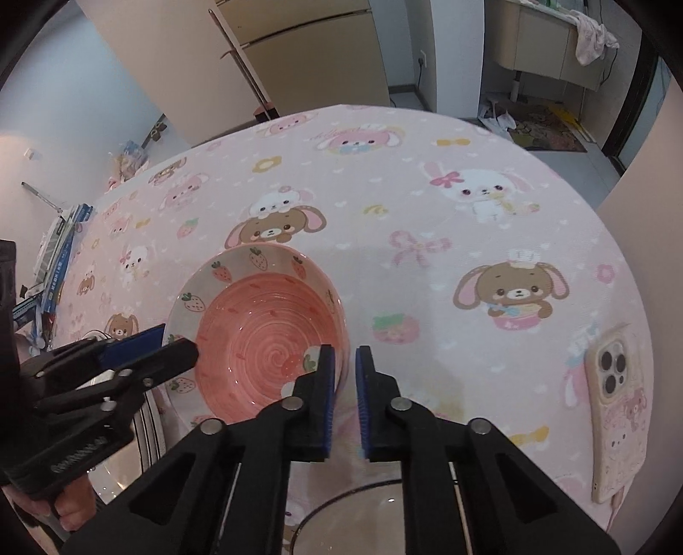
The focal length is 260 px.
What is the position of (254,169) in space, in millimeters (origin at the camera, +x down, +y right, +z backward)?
(-132, -99, -269)

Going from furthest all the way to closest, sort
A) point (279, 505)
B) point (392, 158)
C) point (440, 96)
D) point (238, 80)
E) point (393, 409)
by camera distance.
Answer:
point (238, 80), point (440, 96), point (392, 158), point (393, 409), point (279, 505)

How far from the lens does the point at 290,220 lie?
0.742ft

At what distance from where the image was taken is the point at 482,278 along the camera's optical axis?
0.170 m

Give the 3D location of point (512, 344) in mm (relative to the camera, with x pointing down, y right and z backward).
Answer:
(41, 118, -149)

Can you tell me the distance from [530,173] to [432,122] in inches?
4.73

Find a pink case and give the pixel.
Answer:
(618, 414)

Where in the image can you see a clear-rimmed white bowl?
[354, 516]

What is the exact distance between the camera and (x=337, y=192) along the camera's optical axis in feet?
0.742

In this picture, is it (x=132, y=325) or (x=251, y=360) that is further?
(x=132, y=325)

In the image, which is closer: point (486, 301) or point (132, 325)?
point (486, 301)

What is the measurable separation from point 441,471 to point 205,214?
306 millimetres

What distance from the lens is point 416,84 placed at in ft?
3.950

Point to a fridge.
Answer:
(298, 56)

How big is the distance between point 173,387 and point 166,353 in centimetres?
3.0

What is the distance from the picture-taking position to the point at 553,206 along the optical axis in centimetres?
17.2

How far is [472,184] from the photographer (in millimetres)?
198

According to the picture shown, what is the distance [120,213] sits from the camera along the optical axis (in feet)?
1.136

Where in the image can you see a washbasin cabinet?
(550,46)

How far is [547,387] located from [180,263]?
13.80 inches

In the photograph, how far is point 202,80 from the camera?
1.048 m
